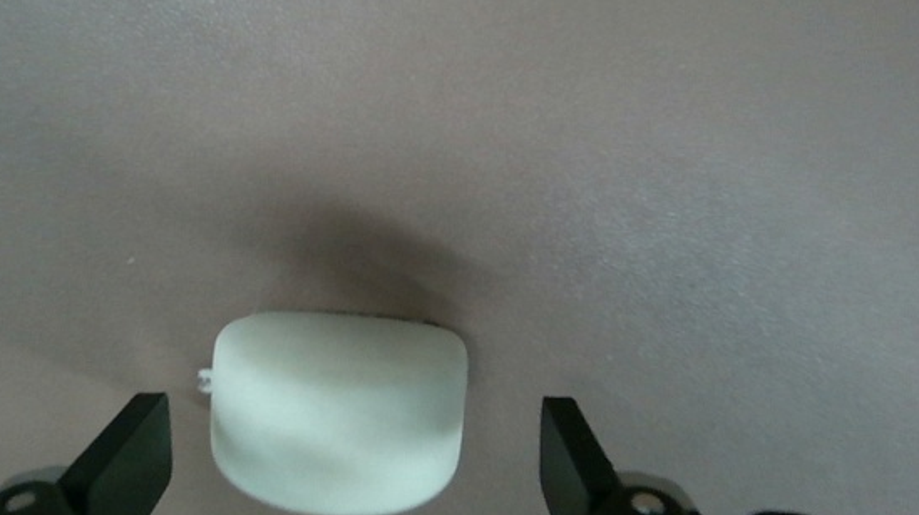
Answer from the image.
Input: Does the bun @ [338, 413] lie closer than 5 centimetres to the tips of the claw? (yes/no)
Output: Yes
